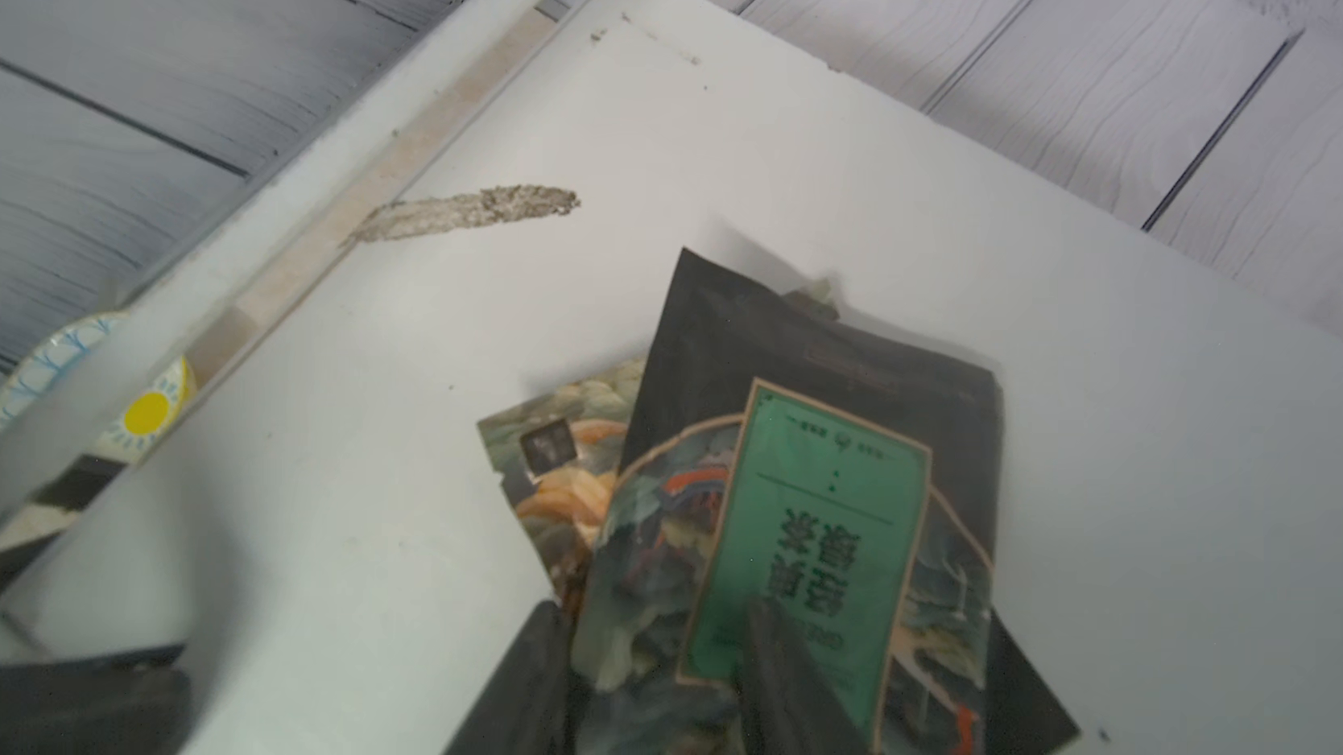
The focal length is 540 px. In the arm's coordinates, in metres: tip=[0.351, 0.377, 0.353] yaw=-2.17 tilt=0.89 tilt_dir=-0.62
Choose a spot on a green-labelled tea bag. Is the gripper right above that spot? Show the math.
Green-labelled tea bag: at (811, 524)
Spot straight below the gripper: (664, 612)
Error right in the picture ≈ 0.026 m
Error up in the picture ≈ 0.014 m
Picture right, in the arm's axes = (cos(yaw), sin(yaw)) = (cos(-2.17), sin(-2.17)) = (-0.564, -0.826)
Picture up, in the arm's axes = (-sin(yaw), cos(yaw)) = (0.826, -0.564)
Move = error right · picture right + error up · picture up = 0.026 · (-0.564, -0.826) + 0.014 · (0.826, -0.564) = (-0.003, -0.029) m
Goal = tip + move = (0.351, 0.377) + (-0.003, -0.029) = (0.348, 0.348) m
Distance to move = √((-0.003)² + (-0.029)²) = 0.029 m
Lined up (within 0.02 m)? 0.029 ≥ 0.02, so no
